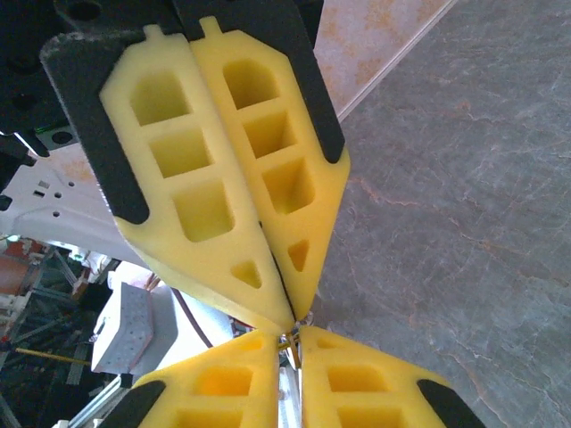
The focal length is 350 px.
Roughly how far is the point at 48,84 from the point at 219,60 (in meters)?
0.051

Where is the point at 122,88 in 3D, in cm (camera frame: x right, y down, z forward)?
(-3.1, -2.3, 6.5)

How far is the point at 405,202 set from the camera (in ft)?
1.350

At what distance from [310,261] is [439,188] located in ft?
1.154

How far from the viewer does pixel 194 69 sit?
69 millimetres

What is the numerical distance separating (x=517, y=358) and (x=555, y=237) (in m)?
0.102

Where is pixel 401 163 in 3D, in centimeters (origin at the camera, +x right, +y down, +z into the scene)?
(14.3, -6.1, 44.4)

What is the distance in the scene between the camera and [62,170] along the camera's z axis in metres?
0.669

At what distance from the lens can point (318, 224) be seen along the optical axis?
0.075 metres

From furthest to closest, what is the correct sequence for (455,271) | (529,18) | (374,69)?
(374,69) → (529,18) → (455,271)

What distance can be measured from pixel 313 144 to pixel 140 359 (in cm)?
84.5

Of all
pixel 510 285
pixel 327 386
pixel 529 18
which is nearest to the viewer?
pixel 327 386

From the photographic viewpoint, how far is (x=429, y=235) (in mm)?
368

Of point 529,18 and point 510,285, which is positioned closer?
point 510,285

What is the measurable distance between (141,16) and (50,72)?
21 mm

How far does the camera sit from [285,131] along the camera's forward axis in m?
0.078

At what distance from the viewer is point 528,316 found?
10.64 inches

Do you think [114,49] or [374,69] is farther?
[374,69]

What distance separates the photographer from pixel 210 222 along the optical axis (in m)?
0.072

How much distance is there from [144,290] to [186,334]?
0.861 ft

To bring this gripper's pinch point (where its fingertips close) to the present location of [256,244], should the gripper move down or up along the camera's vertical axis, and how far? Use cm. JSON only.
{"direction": "up", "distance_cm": 2.9}

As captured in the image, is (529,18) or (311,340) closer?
(311,340)

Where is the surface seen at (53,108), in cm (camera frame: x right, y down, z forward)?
(-6.7, -2.9, 9.9)

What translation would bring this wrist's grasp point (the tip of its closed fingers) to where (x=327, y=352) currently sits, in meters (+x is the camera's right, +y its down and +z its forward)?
(0.008, -0.005, -0.019)

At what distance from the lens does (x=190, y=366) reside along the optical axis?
69 millimetres

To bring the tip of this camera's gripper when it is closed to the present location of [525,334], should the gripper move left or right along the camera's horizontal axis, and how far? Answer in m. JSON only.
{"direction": "right", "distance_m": 0.182}

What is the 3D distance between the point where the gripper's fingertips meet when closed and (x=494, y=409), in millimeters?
255
